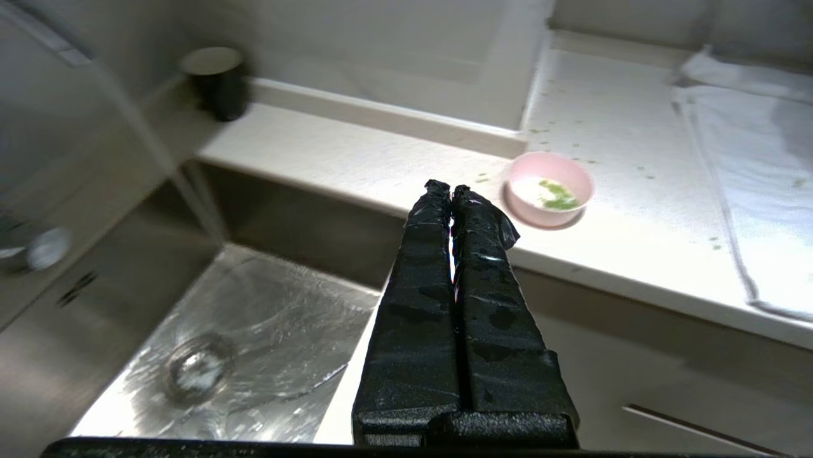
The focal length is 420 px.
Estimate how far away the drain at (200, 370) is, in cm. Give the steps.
Physical size ≈ 10.9 cm
Opposite edges: (200, 336), (200, 402)
Apparent size = 402 − 336 = 66 px
Depth = focal length × physical size / apparent size = 420 × 10.9 / 66 = 69.4 cm
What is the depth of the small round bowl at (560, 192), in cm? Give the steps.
Physical size ≈ 11.6 cm
Opposite edges: (508, 180), (589, 200)
Apparent size = √((589 − 508)² + (200 − 180)²) = 83 px
Depth = focal length × physical size / apparent size = 420 × 11.6 / 83 = 58.7 cm
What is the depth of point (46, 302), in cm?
51.1
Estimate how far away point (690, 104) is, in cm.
75.7
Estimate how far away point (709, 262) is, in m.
0.538
